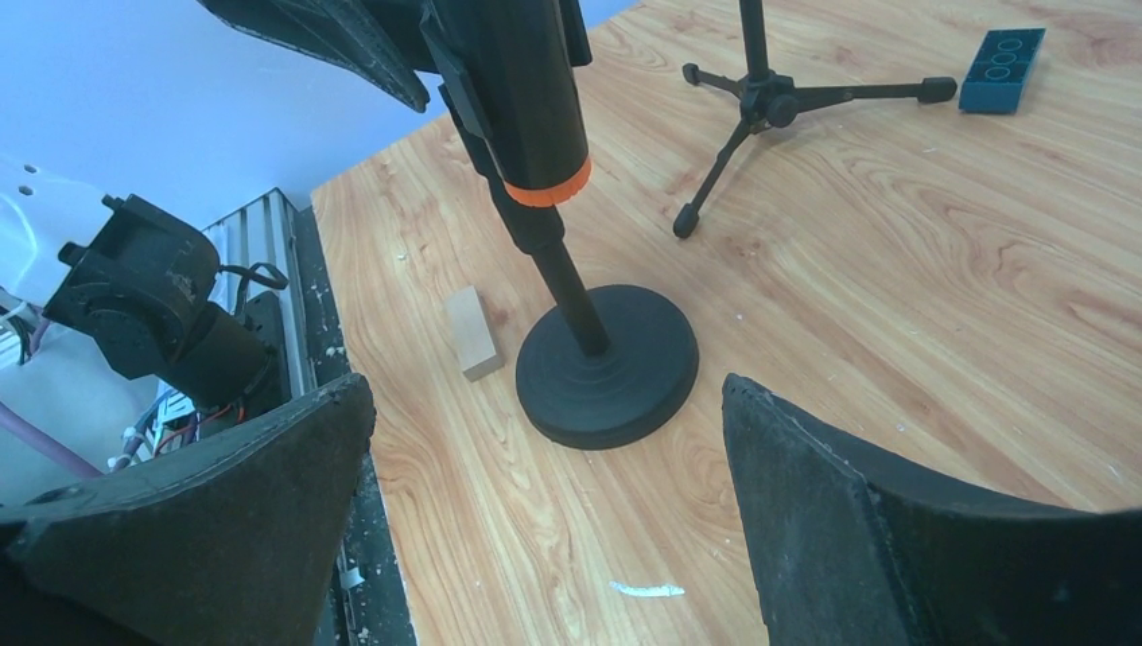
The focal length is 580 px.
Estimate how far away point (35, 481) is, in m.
0.456
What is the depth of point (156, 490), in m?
0.075
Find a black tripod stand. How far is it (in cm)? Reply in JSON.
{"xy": [770, 100], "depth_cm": 40.6}
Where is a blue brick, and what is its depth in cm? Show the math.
Pixel: (989, 93)
Opposite edges: (975, 58), (1028, 79)
Span in pixels = sqrt((1028 - 975)^2 + (79 - 58)^2) = 57 px
Actual span: about 3.7 cm
Distance from the camera = focal length * actual span / span in pixels = 580 * 3.7 / 57 = 37.6 cm
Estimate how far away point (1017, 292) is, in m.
0.291
